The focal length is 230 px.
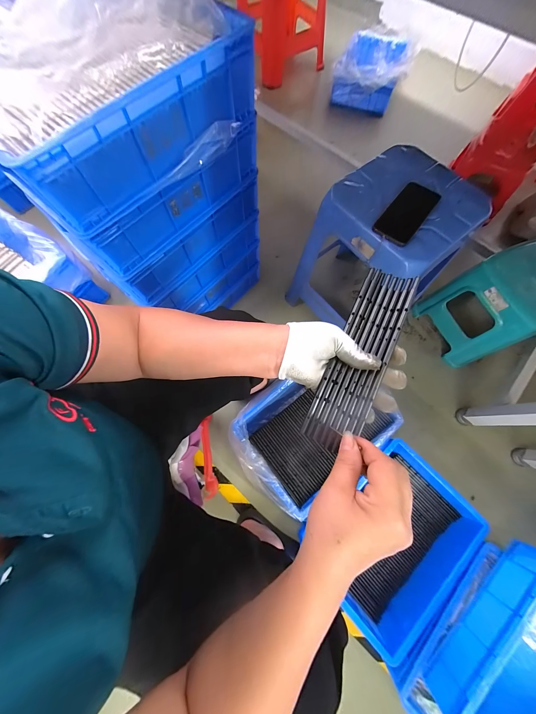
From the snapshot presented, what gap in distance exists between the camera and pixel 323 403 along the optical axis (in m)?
0.278

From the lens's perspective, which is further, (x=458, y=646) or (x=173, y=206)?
(x=458, y=646)

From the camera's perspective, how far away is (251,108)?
425 millimetres

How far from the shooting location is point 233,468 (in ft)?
2.427

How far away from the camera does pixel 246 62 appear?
1.213ft

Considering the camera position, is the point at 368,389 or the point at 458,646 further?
the point at 458,646

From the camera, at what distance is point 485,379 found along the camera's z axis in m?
0.823

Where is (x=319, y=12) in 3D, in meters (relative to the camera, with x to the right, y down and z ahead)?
(0.213, -1.433, 0.964)

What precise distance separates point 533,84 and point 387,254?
3.822 feet

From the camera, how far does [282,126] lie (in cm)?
95.4

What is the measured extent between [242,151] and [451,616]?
1.146 m

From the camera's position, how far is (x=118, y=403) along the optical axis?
0.352 m

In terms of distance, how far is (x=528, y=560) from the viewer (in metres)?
0.541

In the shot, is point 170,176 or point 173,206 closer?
point 170,176

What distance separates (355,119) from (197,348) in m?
1.594

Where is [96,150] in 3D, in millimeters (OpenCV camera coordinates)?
(-233, -281, 315)

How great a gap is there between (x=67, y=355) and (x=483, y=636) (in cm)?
92.5

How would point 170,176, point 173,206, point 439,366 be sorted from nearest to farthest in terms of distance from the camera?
point 170,176 → point 173,206 → point 439,366

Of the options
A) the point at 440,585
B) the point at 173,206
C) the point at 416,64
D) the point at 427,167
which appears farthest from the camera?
the point at 416,64

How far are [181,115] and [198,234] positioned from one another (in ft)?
0.674

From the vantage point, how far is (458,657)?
0.510 m

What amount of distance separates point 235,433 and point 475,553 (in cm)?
69.8

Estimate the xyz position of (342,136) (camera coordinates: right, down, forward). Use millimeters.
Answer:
(406, -1195, 1256)
